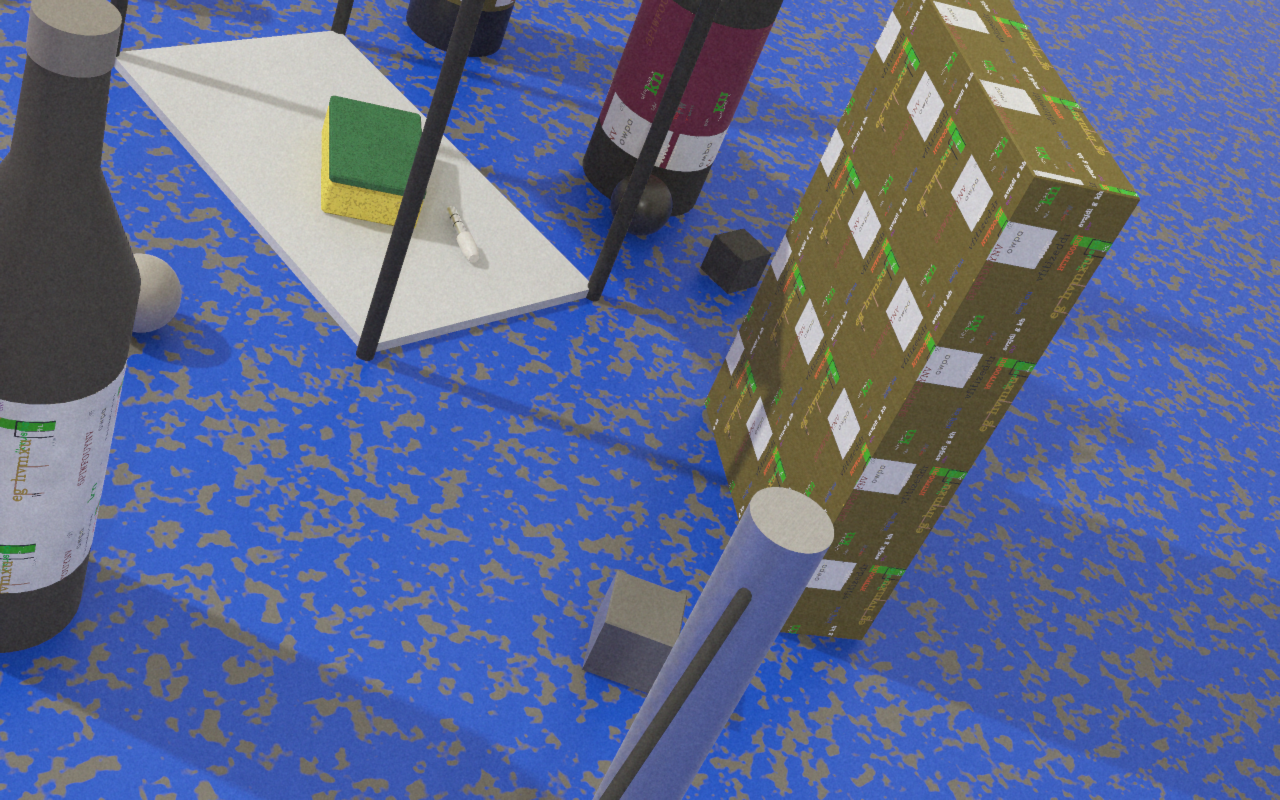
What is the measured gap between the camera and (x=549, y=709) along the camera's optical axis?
32.05 inches

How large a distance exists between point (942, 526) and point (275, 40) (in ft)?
1.88

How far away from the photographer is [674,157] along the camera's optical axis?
115.4cm

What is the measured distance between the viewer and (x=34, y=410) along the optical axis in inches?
25.38

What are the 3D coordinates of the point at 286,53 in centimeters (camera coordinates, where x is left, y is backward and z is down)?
(24.8, -117.0, -24.3)

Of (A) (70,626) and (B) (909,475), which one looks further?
(B) (909,475)

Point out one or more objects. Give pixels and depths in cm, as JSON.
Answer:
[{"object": "cube", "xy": [634, 631], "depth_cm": 81.9}, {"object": "ball", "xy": [648, 208], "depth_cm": 113.0}]

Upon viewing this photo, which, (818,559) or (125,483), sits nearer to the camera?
(818,559)

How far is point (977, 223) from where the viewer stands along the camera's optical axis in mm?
762

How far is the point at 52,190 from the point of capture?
1.984 ft

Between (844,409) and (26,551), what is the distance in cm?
40.1

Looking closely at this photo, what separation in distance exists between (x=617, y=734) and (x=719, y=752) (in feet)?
0.18

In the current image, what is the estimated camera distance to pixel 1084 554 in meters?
1.06

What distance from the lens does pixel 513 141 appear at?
1197 millimetres

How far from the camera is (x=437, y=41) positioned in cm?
125.7

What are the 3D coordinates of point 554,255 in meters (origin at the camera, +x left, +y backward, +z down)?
(0.056, -1.094, -0.095)

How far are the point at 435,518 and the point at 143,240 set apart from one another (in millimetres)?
256
